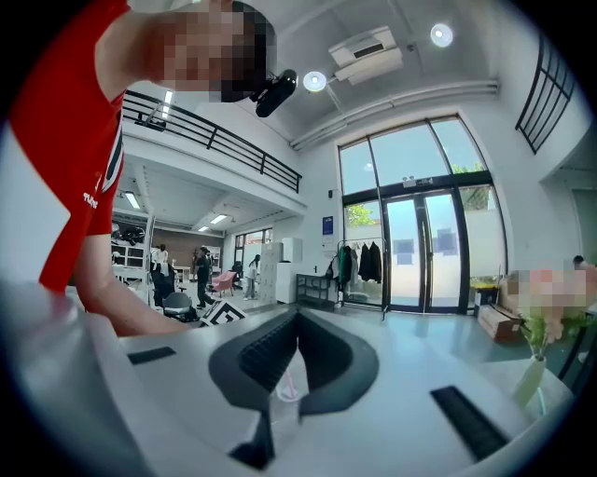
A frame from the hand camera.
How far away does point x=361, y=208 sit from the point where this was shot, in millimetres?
3277
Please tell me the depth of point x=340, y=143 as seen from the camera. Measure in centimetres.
374.5
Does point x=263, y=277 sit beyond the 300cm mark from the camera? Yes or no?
yes
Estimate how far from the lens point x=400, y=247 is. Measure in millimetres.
2620
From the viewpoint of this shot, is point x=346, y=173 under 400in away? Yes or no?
yes
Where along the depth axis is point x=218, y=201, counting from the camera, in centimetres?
332.7
